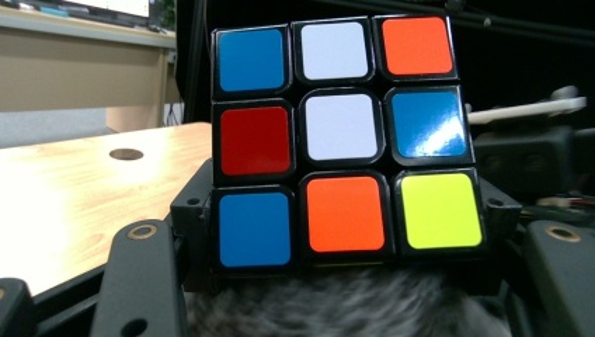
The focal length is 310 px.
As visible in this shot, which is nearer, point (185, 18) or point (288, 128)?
point (288, 128)

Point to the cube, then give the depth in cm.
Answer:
(344, 143), 7.6 cm

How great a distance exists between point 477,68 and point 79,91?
172.9cm

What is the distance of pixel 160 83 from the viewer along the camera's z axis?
1.803 m

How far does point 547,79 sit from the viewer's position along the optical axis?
0.935 metres

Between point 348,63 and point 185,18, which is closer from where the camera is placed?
point 348,63

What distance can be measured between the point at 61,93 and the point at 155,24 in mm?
776

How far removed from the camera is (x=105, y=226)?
32.4cm

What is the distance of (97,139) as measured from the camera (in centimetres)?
50.8

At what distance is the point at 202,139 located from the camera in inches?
24.14

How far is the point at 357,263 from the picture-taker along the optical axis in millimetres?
71

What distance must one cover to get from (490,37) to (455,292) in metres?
1.146

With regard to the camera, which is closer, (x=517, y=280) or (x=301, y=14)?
(x=517, y=280)

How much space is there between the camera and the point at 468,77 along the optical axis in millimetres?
1028

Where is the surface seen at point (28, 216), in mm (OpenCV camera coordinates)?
(-275, 50, 310)

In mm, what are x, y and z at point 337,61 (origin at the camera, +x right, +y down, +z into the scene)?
(10, -28, 79)

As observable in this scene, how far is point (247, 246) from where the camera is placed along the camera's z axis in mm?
75
